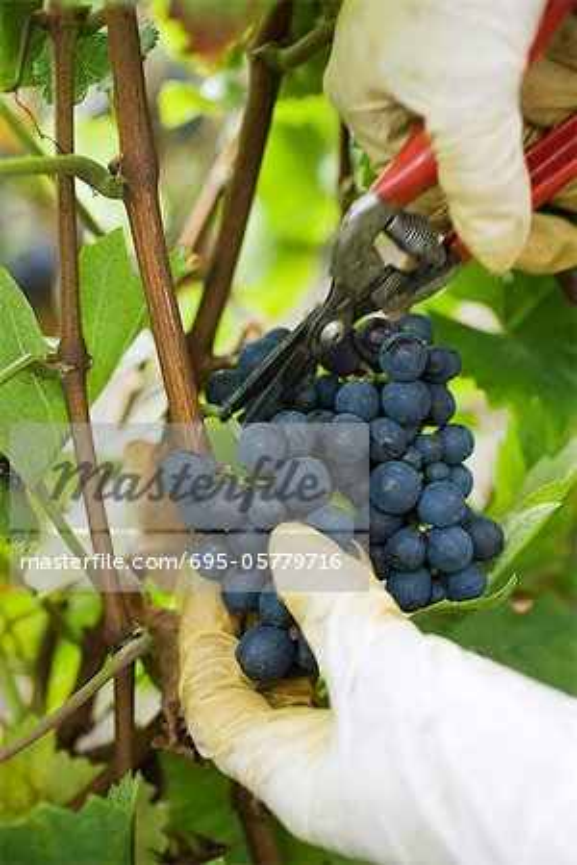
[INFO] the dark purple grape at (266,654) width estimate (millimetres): 16
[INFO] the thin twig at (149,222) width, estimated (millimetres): 8
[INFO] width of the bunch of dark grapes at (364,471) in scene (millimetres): 99
